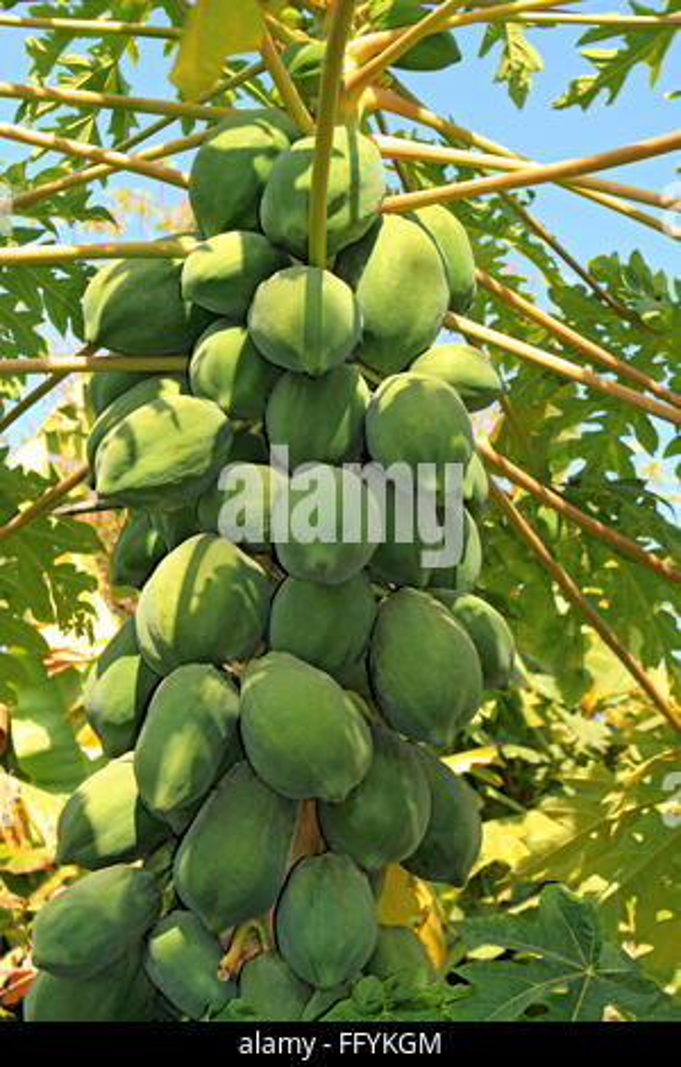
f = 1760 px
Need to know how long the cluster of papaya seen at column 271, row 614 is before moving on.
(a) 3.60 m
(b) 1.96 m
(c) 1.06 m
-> c
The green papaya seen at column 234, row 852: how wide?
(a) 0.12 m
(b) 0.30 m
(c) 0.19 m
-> a
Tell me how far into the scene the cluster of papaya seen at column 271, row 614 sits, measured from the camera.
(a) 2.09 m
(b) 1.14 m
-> a
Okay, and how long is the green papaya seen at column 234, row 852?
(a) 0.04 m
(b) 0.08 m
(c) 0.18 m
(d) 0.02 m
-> c
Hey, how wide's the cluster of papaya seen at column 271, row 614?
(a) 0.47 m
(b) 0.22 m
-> a
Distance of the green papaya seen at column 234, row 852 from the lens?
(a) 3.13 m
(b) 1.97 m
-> b
